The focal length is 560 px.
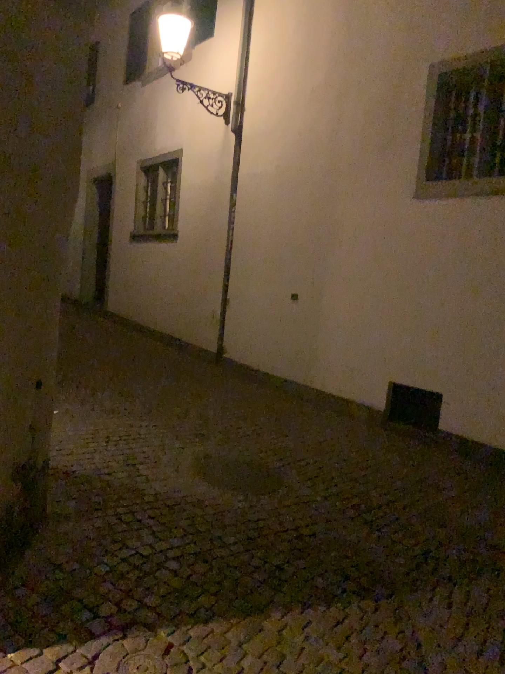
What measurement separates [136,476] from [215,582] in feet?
4.51

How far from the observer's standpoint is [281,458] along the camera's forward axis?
4816 mm

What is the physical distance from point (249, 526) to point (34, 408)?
1.51 meters

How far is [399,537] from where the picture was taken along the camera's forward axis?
3.62 m

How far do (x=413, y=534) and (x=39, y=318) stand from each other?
2.67 metres

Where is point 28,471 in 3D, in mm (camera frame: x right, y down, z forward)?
(-1203, 765, 3027)

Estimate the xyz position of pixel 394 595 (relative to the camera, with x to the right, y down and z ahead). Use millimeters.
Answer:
(760, 1408, 2975)

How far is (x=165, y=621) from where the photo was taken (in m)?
2.53

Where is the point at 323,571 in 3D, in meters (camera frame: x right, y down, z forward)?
(0.40, 1.34, 3.12)

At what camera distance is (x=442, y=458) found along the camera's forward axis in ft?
16.2

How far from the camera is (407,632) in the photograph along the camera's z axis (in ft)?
8.81

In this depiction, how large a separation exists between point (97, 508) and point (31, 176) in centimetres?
201

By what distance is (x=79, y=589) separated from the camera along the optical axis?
266cm

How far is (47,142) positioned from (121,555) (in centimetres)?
217

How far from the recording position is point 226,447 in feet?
16.1

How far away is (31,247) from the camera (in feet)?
9.18

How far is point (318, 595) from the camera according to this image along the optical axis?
289cm
